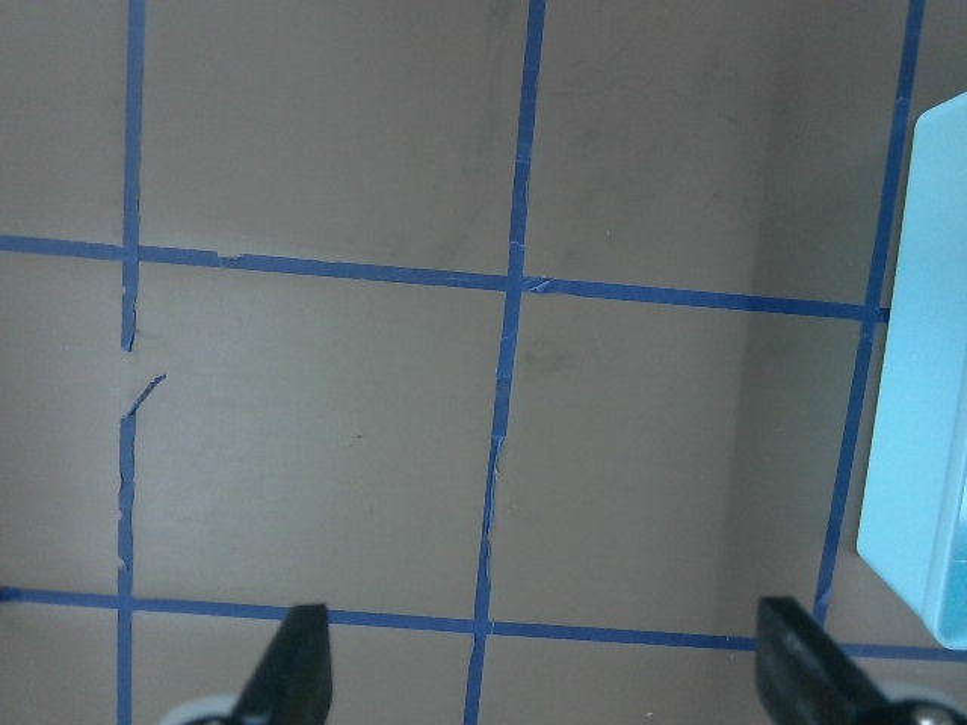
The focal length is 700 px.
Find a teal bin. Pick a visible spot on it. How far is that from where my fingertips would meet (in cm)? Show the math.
Where the fingertips would meet: pixel (538, 615), depth ≈ 16.0 cm
Teal bin: pixel (914, 505), depth ≈ 42.4 cm
Forward = object depth − fingertip depth = 42.4 − 16.0 = 26.4 cm
Right of the fingertips ≈ 24.7 cm
Down from the fingertips ≈ 2.9 cm
Straight-line distance = √(forward² + right² + down²) = √(26.4² + 24.7² + 2.9²) = 36.3 cm
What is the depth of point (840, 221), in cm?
45.4
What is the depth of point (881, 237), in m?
0.457
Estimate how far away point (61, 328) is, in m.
0.454
